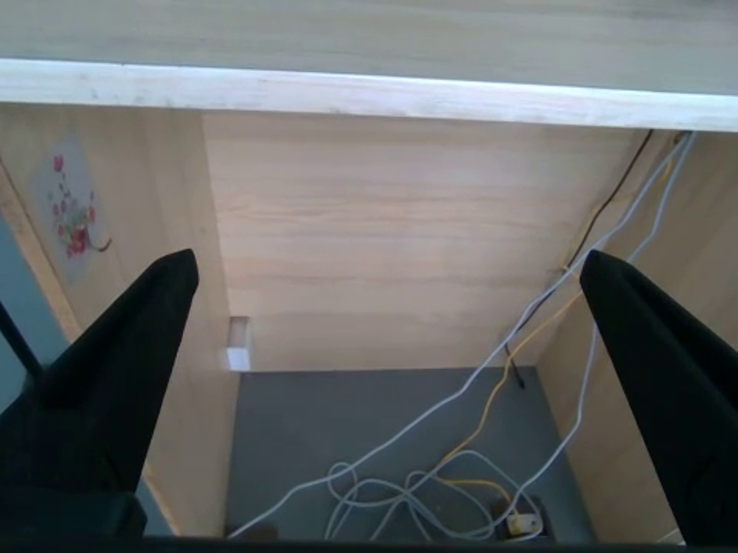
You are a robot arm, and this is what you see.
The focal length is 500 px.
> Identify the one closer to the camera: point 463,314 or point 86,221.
Point 86,221
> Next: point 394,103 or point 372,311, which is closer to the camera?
Point 394,103
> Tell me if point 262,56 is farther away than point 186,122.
No
